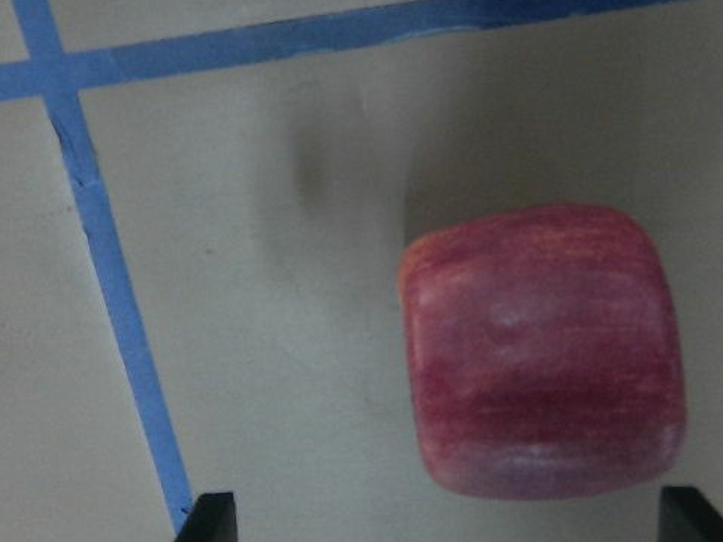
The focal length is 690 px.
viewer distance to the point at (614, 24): 19 cm.
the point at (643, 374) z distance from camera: 16 cm.
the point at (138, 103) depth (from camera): 20 cm.
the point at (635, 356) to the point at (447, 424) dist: 5 cm.
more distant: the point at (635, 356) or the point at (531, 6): The point at (531, 6).
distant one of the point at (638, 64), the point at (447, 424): The point at (638, 64).
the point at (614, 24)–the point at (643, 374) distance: 10 cm.
